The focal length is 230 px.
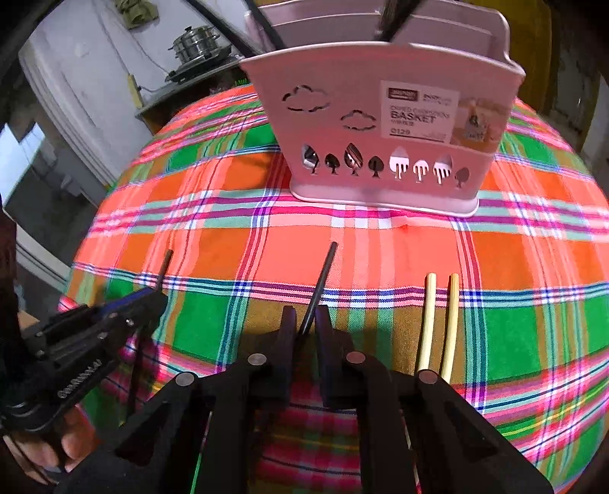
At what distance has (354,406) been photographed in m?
0.06

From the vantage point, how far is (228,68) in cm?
81.8

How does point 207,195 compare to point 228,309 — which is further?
point 207,195

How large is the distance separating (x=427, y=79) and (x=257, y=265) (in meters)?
0.14

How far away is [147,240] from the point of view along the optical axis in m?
0.19

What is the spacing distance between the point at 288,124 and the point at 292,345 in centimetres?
11.6

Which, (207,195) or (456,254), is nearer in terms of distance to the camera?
(456,254)

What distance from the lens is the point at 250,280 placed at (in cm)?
14.6

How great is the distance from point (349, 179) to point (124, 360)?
0.22 metres

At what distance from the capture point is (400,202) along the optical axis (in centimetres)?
14.6

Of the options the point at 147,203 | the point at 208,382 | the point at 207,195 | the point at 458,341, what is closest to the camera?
the point at 208,382

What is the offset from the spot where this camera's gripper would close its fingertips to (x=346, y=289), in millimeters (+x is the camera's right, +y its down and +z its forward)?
(23, -17, 0)

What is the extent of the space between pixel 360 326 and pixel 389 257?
0.04 m

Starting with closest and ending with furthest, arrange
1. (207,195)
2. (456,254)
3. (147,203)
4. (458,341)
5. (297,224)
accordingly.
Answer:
(458,341) < (456,254) < (297,224) < (207,195) < (147,203)

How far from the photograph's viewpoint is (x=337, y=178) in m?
0.15

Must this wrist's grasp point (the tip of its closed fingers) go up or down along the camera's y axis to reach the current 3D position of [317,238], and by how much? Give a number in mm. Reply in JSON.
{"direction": "up", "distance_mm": 47}

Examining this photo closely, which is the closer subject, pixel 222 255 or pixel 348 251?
pixel 348 251

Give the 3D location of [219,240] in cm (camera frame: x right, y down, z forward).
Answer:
(-6.2, -1.1, 16.8)

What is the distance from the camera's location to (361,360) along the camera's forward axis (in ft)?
0.25

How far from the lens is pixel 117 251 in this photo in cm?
20.0

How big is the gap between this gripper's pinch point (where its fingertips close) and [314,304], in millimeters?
11

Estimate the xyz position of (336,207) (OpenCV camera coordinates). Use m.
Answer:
(0.023, -0.033, 0.159)

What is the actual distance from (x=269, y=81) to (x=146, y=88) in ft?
5.17

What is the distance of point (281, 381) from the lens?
0.229 ft

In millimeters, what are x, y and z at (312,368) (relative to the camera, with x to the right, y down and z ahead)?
(5, 59, 112)

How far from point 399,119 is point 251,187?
13.2cm

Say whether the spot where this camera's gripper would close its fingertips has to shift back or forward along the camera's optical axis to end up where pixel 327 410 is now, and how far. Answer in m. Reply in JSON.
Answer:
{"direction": "back", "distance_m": 0.030}
